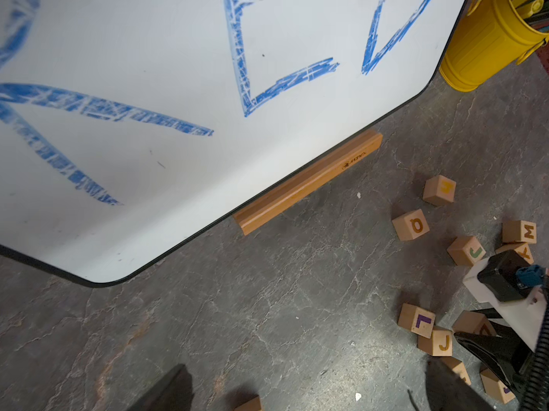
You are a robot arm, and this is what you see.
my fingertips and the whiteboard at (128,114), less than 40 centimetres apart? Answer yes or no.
yes
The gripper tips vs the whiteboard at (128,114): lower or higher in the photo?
lower
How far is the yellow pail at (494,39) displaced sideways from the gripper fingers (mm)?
right 240 millimetres
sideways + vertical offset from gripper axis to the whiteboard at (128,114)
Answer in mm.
left 98 millimetres, up 77 millimetres
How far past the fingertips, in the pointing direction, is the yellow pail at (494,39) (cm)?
33.8 centimetres
